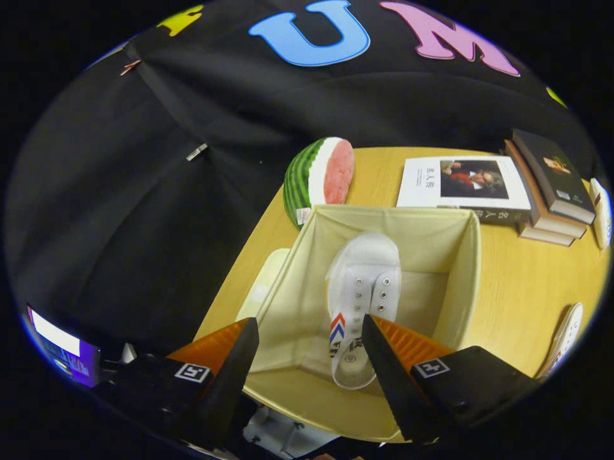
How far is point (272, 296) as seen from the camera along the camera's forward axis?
0.232 metres

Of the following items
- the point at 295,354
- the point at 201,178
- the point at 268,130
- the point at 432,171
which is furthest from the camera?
the point at 201,178

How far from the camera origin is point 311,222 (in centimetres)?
28.1

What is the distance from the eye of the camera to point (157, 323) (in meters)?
0.676

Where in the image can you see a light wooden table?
(529,287)

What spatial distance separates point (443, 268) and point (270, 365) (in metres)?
0.307

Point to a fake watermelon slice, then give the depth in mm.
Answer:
(318, 176), 425 mm

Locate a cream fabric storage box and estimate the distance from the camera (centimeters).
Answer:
(305, 281), 27.8 centimeters

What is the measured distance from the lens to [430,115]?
48.2 centimetres

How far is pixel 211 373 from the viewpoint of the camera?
2.51 inches

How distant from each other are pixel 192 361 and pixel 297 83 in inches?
30.86

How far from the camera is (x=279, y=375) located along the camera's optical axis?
0.224 m

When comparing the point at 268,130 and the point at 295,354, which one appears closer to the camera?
the point at 295,354

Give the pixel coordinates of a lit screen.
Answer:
(63, 348)

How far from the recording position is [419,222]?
21.2 centimetres

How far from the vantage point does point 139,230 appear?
2.102ft

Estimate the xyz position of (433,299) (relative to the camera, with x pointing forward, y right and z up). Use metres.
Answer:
(0.267, 0.197, -0.123)

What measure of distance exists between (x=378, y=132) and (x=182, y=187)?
0.820m

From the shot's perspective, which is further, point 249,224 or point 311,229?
point 249,224

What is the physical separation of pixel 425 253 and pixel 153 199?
91.8cm

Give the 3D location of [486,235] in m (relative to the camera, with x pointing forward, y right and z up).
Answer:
(0.295, 0.345, -0.007)
